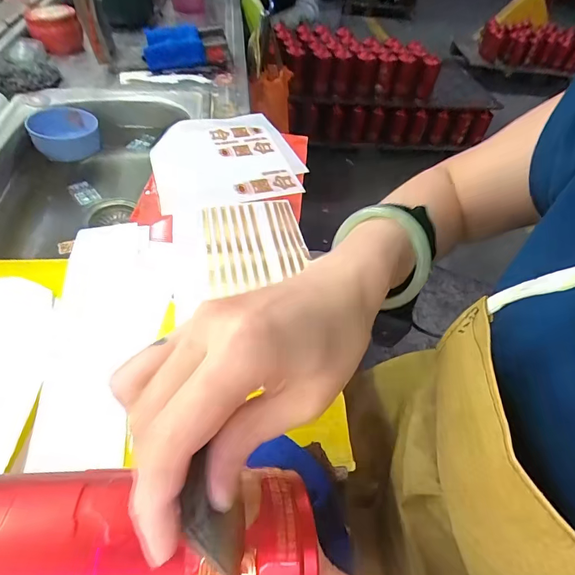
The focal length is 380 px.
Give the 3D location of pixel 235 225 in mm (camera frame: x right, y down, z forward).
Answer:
(-67, -79, 484)

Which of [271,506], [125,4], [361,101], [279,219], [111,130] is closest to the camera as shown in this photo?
[271,506]

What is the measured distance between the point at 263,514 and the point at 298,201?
1.315ft

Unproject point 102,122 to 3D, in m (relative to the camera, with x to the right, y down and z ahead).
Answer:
(-0.357, -0.319, 0.726)

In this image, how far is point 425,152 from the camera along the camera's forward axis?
1539mm

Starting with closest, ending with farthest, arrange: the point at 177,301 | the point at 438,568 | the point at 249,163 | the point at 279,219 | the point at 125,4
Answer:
the point at 438,568
the point at 177,301
the point at 279,219
the point at 249,163
the point at 125,4

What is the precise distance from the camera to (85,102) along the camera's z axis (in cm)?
69.7

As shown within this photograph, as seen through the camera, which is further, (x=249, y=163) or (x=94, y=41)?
(x=94, y=41)

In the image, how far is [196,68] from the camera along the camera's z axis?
2.670ft

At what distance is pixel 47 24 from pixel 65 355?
85.9 cm

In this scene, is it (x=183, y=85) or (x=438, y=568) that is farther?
(x=183, y=85)

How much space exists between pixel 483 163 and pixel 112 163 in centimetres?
66.1

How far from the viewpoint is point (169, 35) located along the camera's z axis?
792mm

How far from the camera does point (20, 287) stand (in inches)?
15.60

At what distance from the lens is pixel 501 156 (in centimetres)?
27.6

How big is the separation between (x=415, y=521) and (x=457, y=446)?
0.495 feet

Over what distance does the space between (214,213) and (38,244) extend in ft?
1.13

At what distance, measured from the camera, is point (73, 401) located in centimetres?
32.2

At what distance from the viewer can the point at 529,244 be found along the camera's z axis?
0.755 feet

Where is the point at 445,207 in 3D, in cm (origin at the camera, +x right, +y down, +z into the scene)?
(13.0, -6.5, 30.9)

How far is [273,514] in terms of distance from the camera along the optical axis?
0.625 feet

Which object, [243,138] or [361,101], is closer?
[243,138]

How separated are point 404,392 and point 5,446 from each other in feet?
1.27
